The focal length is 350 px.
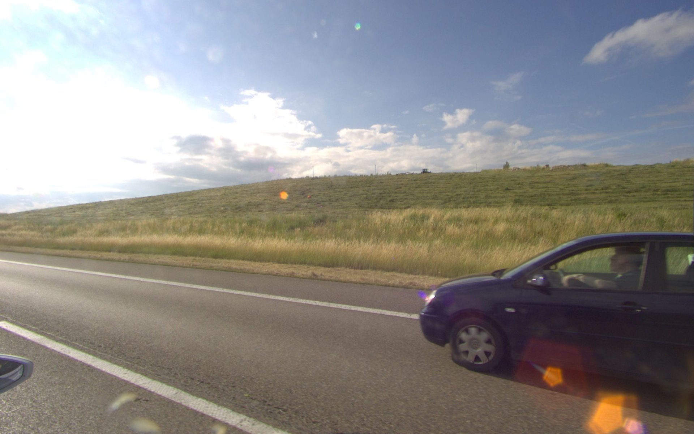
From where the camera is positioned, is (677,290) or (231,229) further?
(231,229)

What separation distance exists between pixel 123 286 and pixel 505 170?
79.5m

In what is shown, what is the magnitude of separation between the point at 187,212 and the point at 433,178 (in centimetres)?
4474

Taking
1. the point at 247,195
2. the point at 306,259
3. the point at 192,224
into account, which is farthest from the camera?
the point at 247,195

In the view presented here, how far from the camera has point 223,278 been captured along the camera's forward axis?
10741 mm

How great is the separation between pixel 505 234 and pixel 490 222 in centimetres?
453

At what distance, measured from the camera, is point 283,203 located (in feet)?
181

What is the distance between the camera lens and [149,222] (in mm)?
46480

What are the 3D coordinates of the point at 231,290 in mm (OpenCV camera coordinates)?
(-2815, 1549, 8615)

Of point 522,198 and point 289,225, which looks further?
point 522,198

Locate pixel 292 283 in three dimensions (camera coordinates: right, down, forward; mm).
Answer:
(-1544, 1603, 9913)

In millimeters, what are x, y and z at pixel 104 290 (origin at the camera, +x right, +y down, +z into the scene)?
(-5768, 1520, 8423)

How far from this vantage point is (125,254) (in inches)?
799

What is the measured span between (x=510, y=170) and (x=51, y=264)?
77211mm

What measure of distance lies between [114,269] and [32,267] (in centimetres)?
313

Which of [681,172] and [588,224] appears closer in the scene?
[588,224]

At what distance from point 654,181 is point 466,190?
2004 centimetres

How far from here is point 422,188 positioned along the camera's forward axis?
5595 centimetres

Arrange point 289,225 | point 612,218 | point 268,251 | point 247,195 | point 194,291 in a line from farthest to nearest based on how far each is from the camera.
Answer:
point 247,195, point 289,225, point 612,218, point 268,251, point 194,291

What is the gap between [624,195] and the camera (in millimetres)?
33950

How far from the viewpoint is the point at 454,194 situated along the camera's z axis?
45.7m

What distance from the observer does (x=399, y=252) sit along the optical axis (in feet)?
45.4

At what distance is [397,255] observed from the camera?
547 inches
